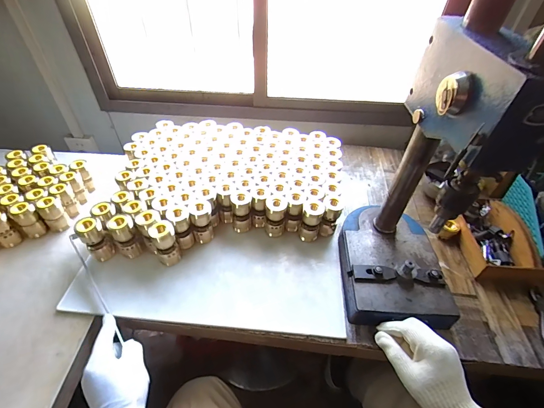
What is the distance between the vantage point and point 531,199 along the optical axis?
0.586 metres

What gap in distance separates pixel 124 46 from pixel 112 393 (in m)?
0.810

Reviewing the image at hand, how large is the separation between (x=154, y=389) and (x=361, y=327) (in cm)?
79.8

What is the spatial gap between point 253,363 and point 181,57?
1.065 metres

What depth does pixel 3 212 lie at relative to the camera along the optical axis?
583 millimetres

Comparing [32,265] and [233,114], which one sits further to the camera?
[233,114]

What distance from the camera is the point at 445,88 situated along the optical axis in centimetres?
33.7

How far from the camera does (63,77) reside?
827 millimetres

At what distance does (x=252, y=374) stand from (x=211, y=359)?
16.2 centimetres

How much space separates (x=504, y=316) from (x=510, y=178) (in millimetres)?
291

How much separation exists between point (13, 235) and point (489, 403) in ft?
4.172

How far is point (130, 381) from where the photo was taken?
39.6 centimetres

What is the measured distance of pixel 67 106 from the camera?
2.927 feet

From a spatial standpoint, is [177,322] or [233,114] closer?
[177,322]

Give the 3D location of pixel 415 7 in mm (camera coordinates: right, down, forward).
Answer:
(346, -473, 710)

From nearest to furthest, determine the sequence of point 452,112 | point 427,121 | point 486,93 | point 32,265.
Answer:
point 486,93 → point 452,112 → point 427,121 → point 32,265

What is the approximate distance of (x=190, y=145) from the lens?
71.5 centimetres

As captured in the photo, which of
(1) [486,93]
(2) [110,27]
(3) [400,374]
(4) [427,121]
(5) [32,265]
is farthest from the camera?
(2) [110,27]

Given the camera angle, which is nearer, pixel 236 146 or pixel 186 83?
pixel 236 146

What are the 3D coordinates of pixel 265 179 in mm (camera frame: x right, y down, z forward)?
(-14, -52, 640)

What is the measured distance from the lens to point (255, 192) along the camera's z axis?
0.607 m

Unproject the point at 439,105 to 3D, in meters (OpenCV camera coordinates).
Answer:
(0.197, -0.116, 0.346)

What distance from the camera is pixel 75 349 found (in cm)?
47.3
